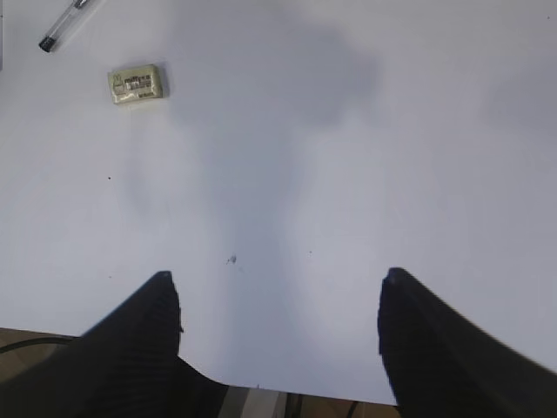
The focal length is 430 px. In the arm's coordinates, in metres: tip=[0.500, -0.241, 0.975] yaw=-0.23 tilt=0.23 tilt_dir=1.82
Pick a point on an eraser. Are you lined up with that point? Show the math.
Eraser: pixel (135, 84)
Going straight down, the gripper lands at: (298, 170)
Offset right in the image ≈ -0.110 m
Offset up in the image ≈ 0.058 m
Image right, in the arm's axes = (cos(yaw), sin(yaw)) = (cos(-0.23), sin(-0.23)) = (0.974, -0.228)
Image up, in the arm's axes = (-sin(yaw), cos(yaw)) = (0.228, 0.974)
Move = offset right × image right + offset up × image up = -0.110 × (0.974, -0.228) + 0.058 × (0.228, 0.974) = (-0.094, 0.082) m
Goal = tip + move = (0.500, -0.241) + (-0.094, 0.082) = (0.406, -0.159) m
Length of the move = √((-0.094)² + 0.082²) = 0.125 m
Lined up (within 0.02 m)? 0.125 ≥ 0.02, so no
